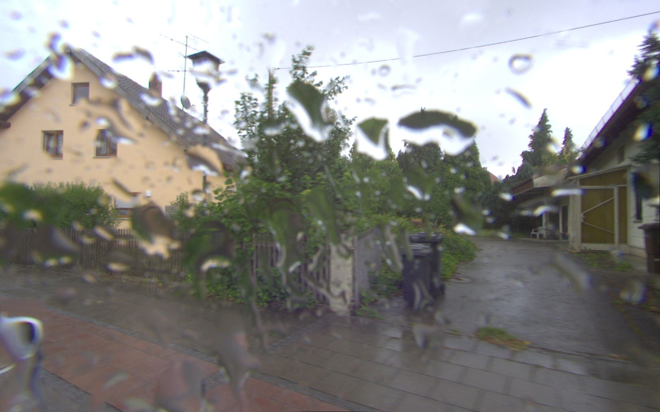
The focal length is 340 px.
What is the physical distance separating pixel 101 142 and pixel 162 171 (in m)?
3.26

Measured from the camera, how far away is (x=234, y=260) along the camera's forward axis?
5.66 m

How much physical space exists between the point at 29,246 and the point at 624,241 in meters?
17.4

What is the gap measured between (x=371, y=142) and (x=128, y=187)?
21.2 m

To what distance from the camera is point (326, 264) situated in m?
4.97

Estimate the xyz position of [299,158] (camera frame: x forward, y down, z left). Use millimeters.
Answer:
(6098, -937, 566)

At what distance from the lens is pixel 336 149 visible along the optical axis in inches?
238

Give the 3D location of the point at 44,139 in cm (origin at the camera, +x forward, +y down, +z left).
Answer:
(1502, -312, 1274)

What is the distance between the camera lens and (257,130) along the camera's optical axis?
225 inches

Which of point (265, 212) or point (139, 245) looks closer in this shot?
point (265, 212)

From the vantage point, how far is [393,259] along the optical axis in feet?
24.4

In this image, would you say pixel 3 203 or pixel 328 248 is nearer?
pixel 328 248

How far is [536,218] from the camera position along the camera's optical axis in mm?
29617

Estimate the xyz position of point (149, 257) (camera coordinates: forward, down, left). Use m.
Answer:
(7.06, 0.91, 3.79)

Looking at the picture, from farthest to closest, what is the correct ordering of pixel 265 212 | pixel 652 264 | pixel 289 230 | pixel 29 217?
1. pixel 29 217
2. pixel 652 264
3. pixel 265 212
4. pixel 289 230

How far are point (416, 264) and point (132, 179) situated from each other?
13.7 metres

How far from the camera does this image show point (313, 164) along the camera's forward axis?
19.6ft

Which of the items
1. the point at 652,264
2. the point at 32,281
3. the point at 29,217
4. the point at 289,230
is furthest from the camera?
the point at 29,217

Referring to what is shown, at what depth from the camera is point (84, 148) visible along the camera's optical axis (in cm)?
1474

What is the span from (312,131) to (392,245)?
372 cm

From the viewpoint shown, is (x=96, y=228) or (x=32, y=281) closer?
(x=32, y=281)

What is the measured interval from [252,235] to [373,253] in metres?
2.13

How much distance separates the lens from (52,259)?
8729 millimetres
